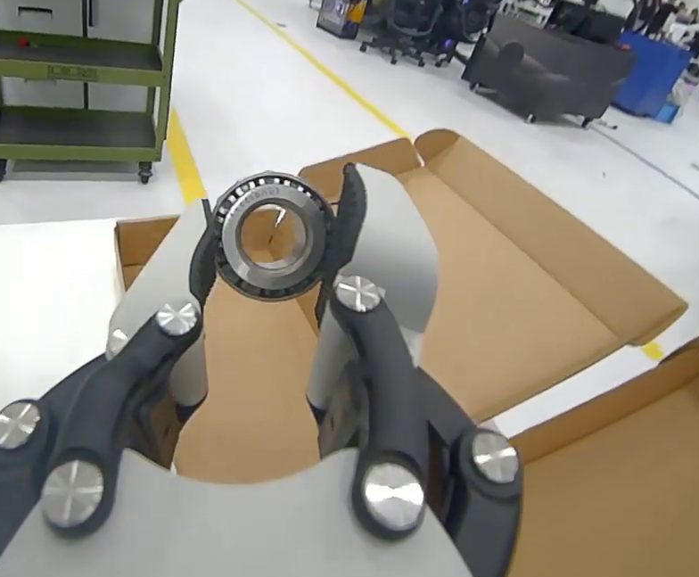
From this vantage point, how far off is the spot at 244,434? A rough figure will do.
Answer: 401 millimeters
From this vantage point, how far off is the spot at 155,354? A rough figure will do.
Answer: 78 millimeters
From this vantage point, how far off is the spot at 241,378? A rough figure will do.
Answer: 436 millimeters
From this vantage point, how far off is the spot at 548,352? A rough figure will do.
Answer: 439 millimeters
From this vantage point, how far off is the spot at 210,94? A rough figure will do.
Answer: 2097 millimeters
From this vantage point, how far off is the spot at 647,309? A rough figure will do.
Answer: 443 millimeters
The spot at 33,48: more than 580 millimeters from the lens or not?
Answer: yes
